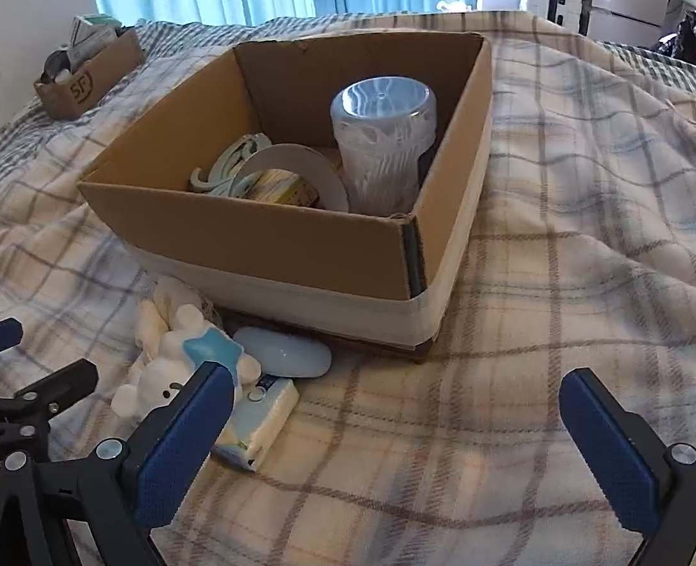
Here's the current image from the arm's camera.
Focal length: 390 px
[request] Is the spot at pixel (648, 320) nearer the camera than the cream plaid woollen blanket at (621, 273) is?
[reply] yep
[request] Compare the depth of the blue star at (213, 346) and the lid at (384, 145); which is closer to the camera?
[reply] the blue star
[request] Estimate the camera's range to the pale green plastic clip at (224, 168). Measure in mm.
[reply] 292 millimetres
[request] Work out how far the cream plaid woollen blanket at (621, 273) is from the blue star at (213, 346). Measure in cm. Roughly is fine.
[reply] 21 centimetres
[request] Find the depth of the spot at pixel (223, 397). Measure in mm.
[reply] 104 millimetres
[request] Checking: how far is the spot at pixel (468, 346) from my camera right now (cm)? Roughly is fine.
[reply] 20 centimetres
